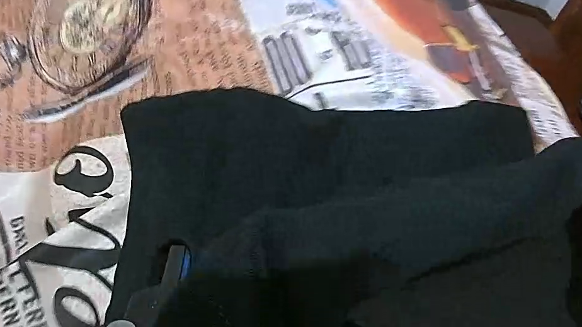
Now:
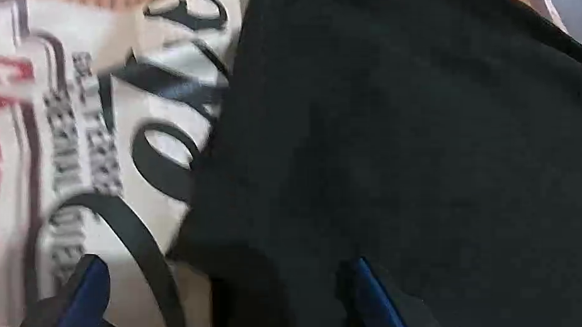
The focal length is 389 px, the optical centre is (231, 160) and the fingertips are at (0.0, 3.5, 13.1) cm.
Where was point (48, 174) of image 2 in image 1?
out of view
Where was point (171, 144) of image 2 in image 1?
[80, 306]
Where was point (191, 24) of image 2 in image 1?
[86, 188]
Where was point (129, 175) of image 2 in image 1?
out of view
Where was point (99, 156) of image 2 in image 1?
[33, 322]
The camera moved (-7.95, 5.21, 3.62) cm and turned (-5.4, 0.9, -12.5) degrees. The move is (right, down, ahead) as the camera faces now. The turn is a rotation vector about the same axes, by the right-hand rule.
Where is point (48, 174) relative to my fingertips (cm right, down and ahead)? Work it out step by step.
In image 1: out of view, so can't triangulate
Depth ≈ 15.9 cm
Right of the camera ≈ -8.1 cm
Down from the camera ≈ 0.6 cm
Offset = (right, down, depth) - fingertips = (-8.1, 0.6, 15.9) - (0.0, 3.5, 13.1) = (-8.1, -2.9, 2.8) cm
Between the fingers? no
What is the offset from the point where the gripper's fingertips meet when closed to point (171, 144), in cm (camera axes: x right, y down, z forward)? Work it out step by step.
In image 1: (80, 306)
Lens distortion: too large to triangulate
Depth ≈ 17.2 cm
Right of the camera = (x - centre x) × depth / focal length = (171 - 231) × 17.2 / 389 = -2.7 cm
Down from the camera = (y - centre y) × depth / focal length = (144 - 160) × 17.2 / 389 = -0.7 cm
Offset = (right, down, depth) - fingertips = (-2.7, -0.7, 17.2) - (0.0, 3.5, 13.1) = (-2.7, -4.2, 4.1) cm
Between the fingers? no
